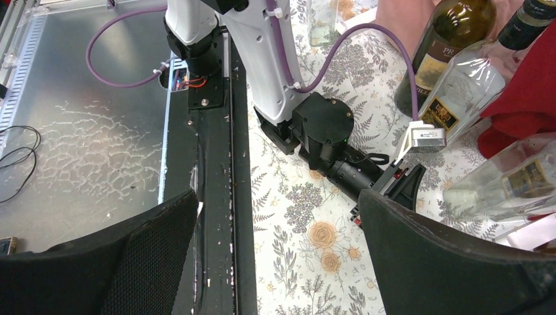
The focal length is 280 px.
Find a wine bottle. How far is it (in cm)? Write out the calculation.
Position in the image: (473, 80)
Opposite edges: (470, 46), (509, 80)
Apparent size = sqrt((509 - 470)**2 + (80 - 46)**2) = 52 px
Real size ~ 5.6 cm
Depth = focal length * real size / apparent size = 280 * 5.6 / 52 = 30.2 cm
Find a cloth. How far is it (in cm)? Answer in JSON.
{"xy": [522, 111], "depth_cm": 32.9}
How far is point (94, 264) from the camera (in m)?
0.068
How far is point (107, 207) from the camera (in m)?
0.495
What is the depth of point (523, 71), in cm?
27.7
